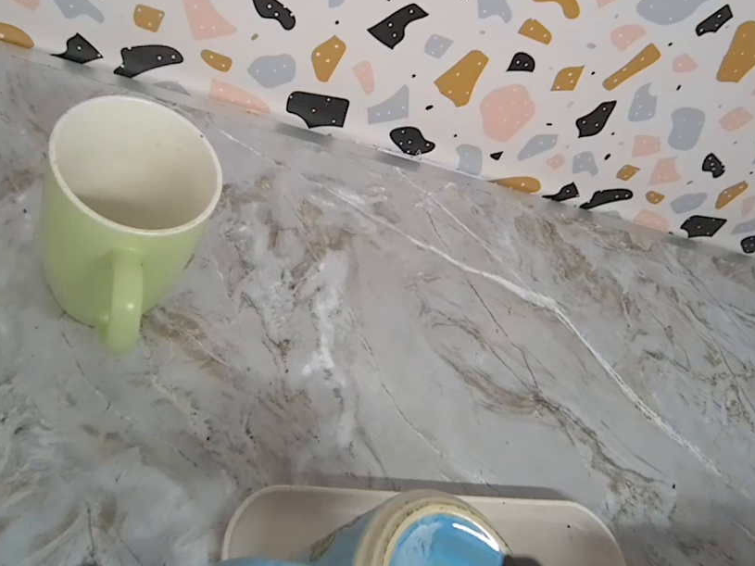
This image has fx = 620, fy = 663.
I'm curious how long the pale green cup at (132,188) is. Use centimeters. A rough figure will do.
12 centimeters, roughly.
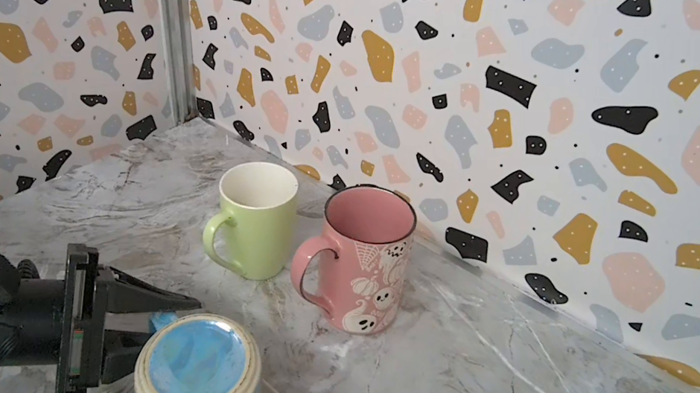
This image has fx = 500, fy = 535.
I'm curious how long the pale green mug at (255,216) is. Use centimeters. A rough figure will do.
12 centimeters, roughly.
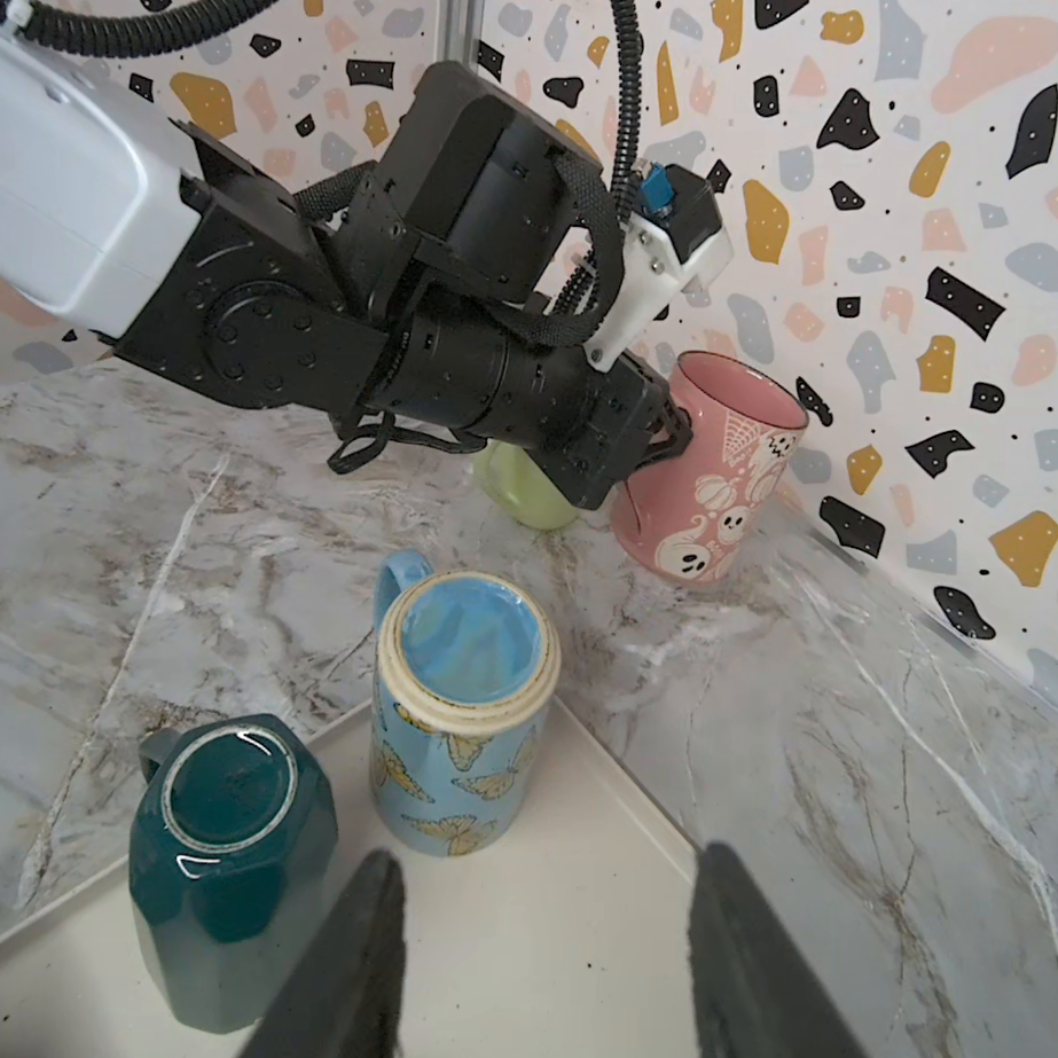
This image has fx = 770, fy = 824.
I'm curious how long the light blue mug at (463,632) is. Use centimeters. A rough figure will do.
13 centimeters, roughly.
